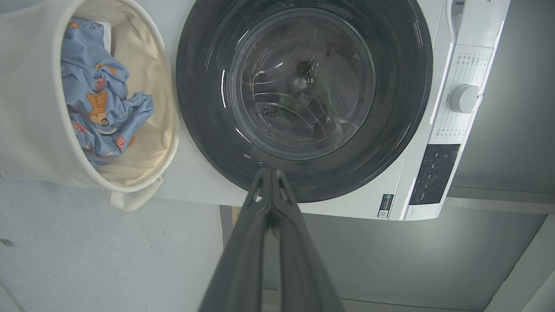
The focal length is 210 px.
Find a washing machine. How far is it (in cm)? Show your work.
Position in the image: (330, 90)
Edge pixels: (176, 84), (475, 113)
Span in pixels = √((475 − 176)² + (113 − 84)²) = 300 px
True span ≈ 62.8 cm
Distance = focal length × true span ÷ span in pixels = 210 × 62.8 ÷ 300 = 44.0 cm
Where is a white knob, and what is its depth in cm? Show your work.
Position in the image: (465, 101)
Edge pixels: (463, 113), (468, 84)
Span in pixels = √((468 − 463)² + (113 − 84)²) = 29 px
True span ≈ 5.5 cm
Distance = focal length × true span ÷ span in pixels = 210 × 5.5 ÷ 29 = 39.8 cm
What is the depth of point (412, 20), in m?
0.35
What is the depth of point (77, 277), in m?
0.48
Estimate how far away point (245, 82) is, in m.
0.48
